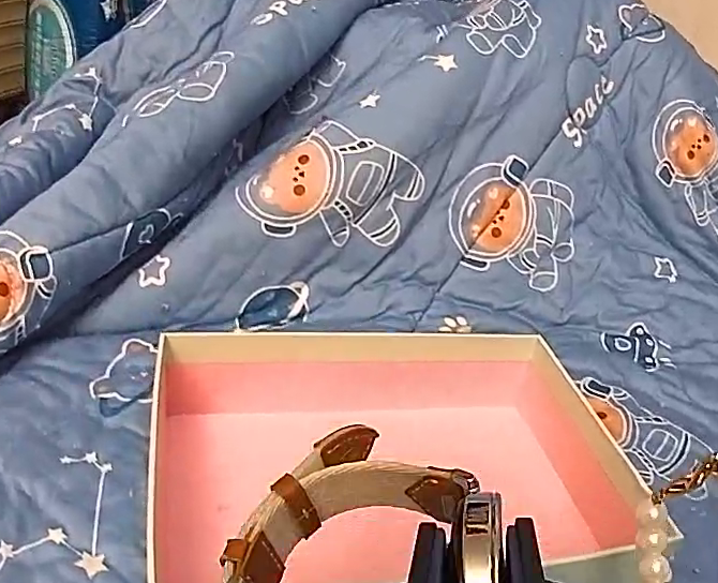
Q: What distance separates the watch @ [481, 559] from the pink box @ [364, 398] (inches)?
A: About 9.6 in, straight-line.
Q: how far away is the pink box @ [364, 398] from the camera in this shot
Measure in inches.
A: Somewhere near 13.7 in.
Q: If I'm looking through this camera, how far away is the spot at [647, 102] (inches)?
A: Roughly 19.3 in.
